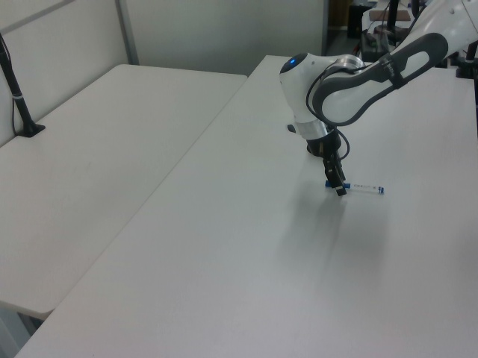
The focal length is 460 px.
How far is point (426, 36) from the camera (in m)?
0.802
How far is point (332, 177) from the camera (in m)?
1.064
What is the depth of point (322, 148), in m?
1.051
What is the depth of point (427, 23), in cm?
81.0
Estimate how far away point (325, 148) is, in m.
1.049
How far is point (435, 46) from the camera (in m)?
0.802
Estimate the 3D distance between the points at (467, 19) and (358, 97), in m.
0.220
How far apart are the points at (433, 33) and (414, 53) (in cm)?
4.5
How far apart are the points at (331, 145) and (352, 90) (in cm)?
20.9
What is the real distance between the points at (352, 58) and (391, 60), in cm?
14.2
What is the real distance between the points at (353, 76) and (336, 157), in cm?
26.0
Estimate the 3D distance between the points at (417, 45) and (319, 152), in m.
0.335
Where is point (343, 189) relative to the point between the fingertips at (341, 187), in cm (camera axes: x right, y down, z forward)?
-0.3, 0.5, -3.8
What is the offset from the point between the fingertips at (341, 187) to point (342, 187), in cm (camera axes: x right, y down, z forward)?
-0.7, -0.1, -4.1
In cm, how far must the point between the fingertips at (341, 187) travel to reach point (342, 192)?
4.4
